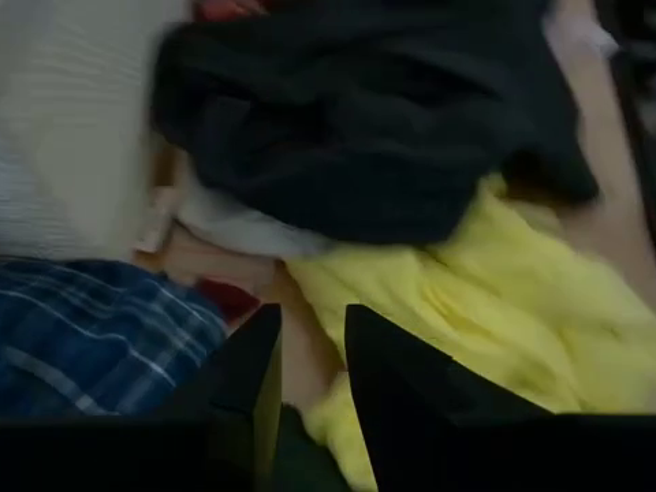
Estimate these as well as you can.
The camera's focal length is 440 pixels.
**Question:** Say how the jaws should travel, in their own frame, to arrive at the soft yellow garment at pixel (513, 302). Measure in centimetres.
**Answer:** right: 11.5 centimetres; down: 5.0 centimetres; forward: 11.4 centimetres

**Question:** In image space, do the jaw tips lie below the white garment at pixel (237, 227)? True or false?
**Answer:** true

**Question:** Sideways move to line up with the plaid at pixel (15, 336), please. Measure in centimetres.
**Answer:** left: 11.3 centimetres

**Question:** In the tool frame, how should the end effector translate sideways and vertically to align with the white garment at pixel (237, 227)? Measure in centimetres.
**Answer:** left: 3.7 centimetres; down: 3.4 centimetres

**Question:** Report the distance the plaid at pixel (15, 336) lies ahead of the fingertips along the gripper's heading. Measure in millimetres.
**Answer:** roughly 54 millimetres

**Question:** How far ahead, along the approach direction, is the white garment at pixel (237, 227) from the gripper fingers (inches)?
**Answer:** roughly 7.8 inches

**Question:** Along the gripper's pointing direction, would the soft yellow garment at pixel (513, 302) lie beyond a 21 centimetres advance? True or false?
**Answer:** false

